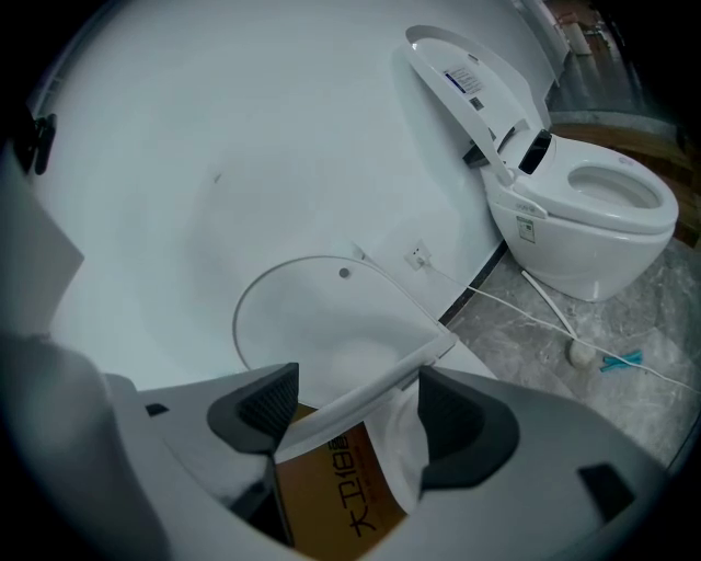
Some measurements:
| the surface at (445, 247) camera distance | 0.56 metres |
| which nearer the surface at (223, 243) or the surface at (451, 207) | The surface at (223, 243) |
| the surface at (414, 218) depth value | 0.49 metres |
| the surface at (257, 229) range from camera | 0.39 metres |
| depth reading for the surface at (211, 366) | 0.51 metres |
